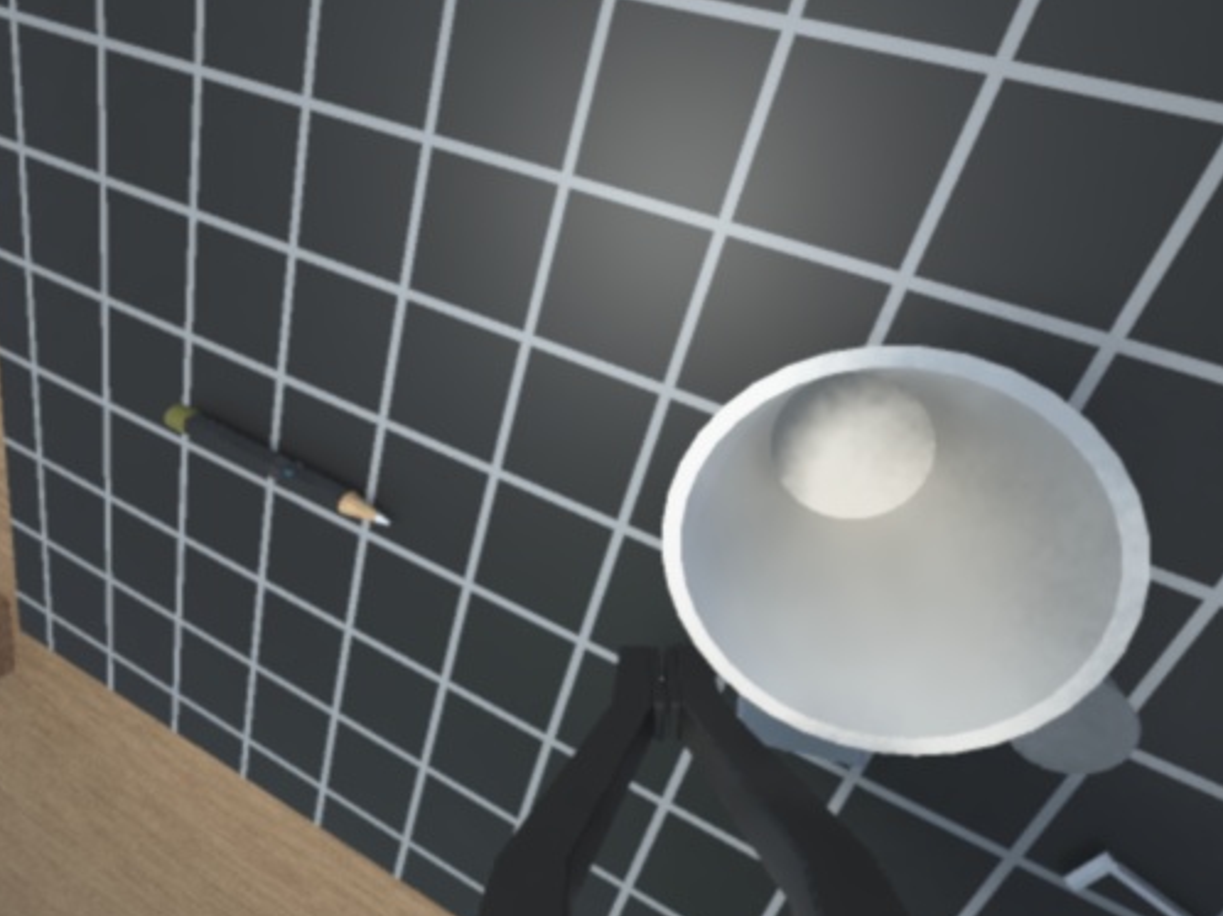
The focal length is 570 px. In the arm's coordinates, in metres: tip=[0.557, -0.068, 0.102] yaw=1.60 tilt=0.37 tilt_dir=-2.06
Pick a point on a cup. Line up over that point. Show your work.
Cup: at (907, 551)
Where the gripper would land: (706, 553)
Error right in the image ≈ 0.053 m
Error up in the image ≈ 0.019 m
Image right, in the arm's axes = (cos(yaw), sin(yaw)) = (cos(1.60), sin(1.60)) = (-0.029, 1.000)
Image up, in the arm's axes = (-sin(yaw), cos(yaw)) = (-1.000, -0.029)
Move = error right * image right + error up * image up = 0.053 * (-0.029, 1.000) + 0.019 * (-1.000, -0.029) = (-0.021, 0.052) m
Target = tip + move = (0.557, -0.068) + (-0.021, 0.052) = (0.536, -0.016) m
Length of the move = sqrt((-0.021)^2 + 0.052^2) = 0.056 m
Lined up before the move (within 0.02 m)? 0.056 >= 0.02, so no
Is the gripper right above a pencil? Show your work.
Pencil: at (271, 462)
Where the gripper would land: (706, 553)
Error right in the image ≈ -0.170 m
Error up in the image ≈ 0.019 m
Image right, in the arm's axes = (cos(yaw), sin(yaw)) = (cos(1.60), sin(1.60)) = (-0.029, 1.000)
Image up, in the arm's axes = (-sin(yaw), cos(yaw)) = (-1.000, -0.029)
Move = error right * image right + error up * image up = -0.170 * (-0.029, 1.000) + 0.019 * (-1.000, -0.029) = (-0.014, -0.171) m
Target = tip + move = (0.557, -0.068) + (-0.014, -0.171) = (0.543, -0.239) m
Length of the move = sqrt((-0.014)^2 + (-0.171)^2) = 0.172 m
Lined up (within 0.02 m)? 0.172 >= 0.02, so no
